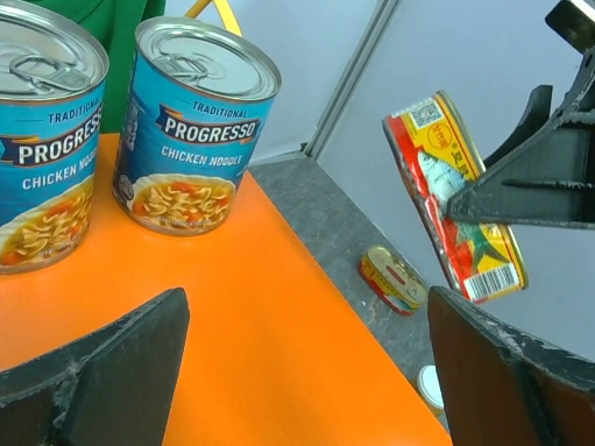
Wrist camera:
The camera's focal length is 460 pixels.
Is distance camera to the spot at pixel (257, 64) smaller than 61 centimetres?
yes
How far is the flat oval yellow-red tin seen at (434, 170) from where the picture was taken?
around 28.3 centimetres
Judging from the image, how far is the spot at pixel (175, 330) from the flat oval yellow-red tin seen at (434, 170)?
around 20.3 centimetres
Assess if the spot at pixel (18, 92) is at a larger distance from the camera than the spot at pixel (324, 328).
no
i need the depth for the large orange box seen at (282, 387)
around 25.9 centimetres
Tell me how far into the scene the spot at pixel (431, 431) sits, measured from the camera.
around 27.6 centimetres
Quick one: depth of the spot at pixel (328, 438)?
around 24.7 centimetres
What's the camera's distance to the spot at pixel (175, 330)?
around 13.4 centimetres
